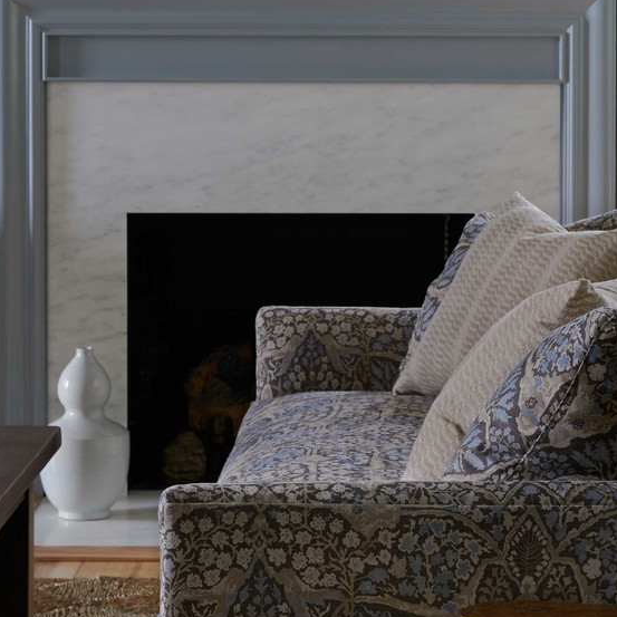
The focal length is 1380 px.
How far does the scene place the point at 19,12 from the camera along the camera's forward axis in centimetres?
413

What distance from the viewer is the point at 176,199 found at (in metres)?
4.19

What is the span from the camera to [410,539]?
1.59m

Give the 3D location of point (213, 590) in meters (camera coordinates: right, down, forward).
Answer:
(-0.11, 0.33, 1.60)

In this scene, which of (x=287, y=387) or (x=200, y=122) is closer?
(x=287, y=387)

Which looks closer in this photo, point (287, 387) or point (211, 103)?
point (287, 387)

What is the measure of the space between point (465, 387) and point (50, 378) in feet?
8.01

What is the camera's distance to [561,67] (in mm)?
4059

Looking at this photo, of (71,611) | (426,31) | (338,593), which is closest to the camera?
(338,593)

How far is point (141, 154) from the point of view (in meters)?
4.19

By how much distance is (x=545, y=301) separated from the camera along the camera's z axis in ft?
6.19

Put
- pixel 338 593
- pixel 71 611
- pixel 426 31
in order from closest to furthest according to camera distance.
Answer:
pixel 338 593 → pixel 71 611 → pixel 426 31

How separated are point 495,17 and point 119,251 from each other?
4.32 feet

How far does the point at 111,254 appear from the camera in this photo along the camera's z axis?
4.20 m

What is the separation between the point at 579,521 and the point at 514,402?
16 cm

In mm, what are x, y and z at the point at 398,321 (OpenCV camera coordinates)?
(217, 32, 3307)

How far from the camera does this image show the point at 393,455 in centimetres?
243

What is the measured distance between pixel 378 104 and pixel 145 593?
1.64 metres

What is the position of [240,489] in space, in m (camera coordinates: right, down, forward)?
(-0.08, 0.21, 1.63)

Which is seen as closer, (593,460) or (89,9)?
(593,460)

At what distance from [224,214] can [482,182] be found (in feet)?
2.56

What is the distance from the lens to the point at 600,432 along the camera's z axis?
1590mm

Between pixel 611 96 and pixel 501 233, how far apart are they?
1.31m
